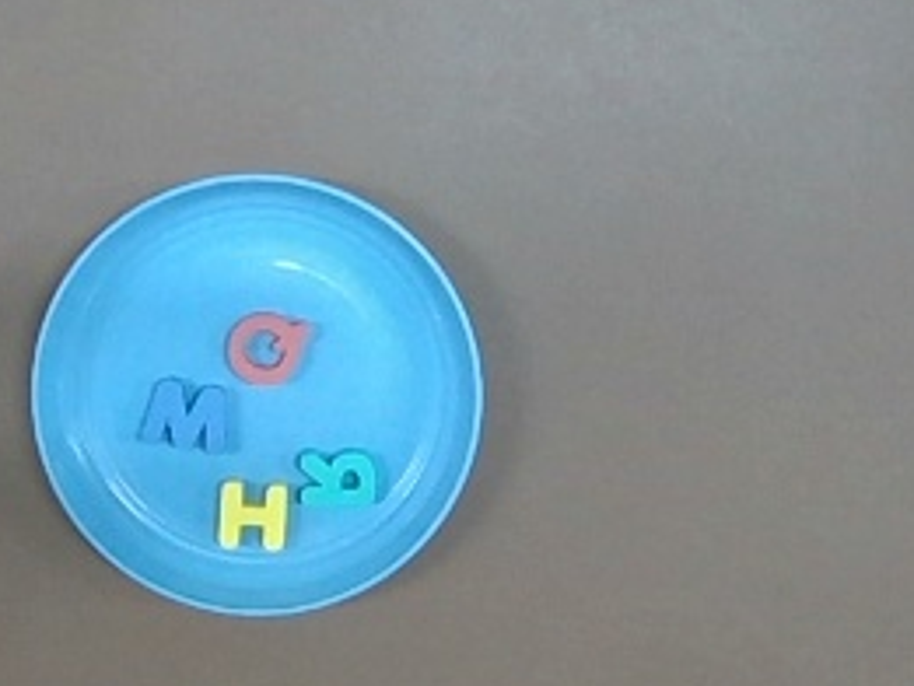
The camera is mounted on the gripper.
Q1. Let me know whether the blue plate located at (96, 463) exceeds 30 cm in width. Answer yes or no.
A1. no

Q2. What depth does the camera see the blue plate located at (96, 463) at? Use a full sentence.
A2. The estimated depth of the blue plate located at (96, 463) from the camera is 60.7 cm.

